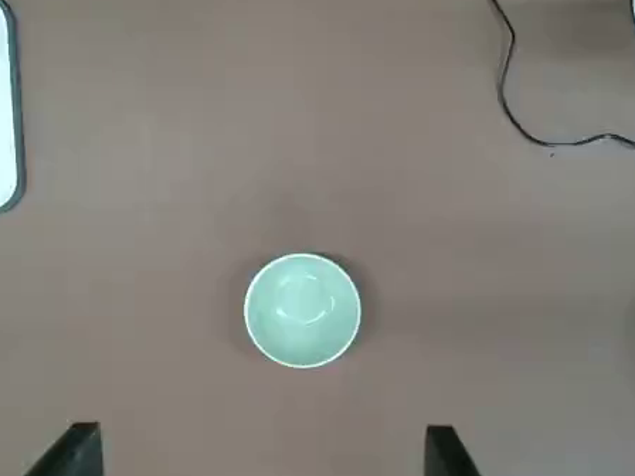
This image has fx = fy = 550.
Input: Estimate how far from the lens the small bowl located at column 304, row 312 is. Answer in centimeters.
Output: It's roughly 60.9 centimeters from the lens.
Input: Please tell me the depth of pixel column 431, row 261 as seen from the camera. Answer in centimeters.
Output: The depth is 61.8 centimeters.
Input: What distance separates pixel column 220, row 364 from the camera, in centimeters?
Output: About 62.8 centimeters.
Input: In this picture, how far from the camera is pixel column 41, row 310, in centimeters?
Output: Approximately 62.3 centimeters.
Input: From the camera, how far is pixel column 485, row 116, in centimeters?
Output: Close to 60.5 centimeters.
